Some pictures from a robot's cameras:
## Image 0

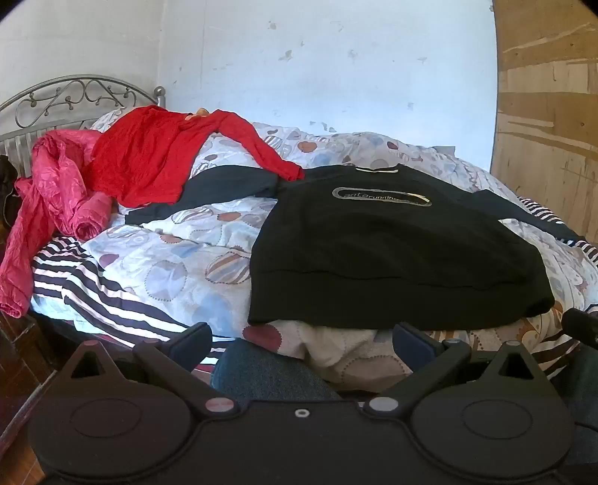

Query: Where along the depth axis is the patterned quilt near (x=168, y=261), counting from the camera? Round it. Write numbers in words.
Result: Thirty-nine centimetres
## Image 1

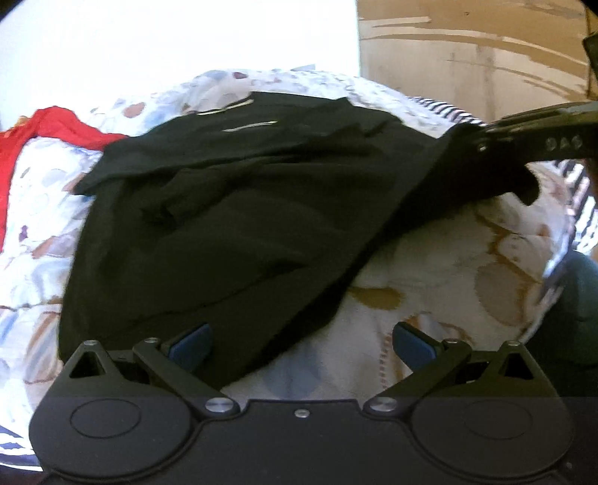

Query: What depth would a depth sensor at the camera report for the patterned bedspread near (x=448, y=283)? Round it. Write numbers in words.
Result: Nineteen centimetres
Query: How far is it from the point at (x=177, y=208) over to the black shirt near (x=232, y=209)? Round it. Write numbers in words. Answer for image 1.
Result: Six centimetres
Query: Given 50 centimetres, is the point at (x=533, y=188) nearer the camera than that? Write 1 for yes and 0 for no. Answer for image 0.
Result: 0
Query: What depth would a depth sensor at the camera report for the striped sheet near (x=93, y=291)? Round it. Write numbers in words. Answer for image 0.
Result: Thirty-eight centimetres
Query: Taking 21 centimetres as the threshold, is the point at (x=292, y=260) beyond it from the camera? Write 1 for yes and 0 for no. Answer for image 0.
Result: 1
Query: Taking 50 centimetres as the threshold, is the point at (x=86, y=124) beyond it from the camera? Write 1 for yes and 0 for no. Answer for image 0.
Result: 1
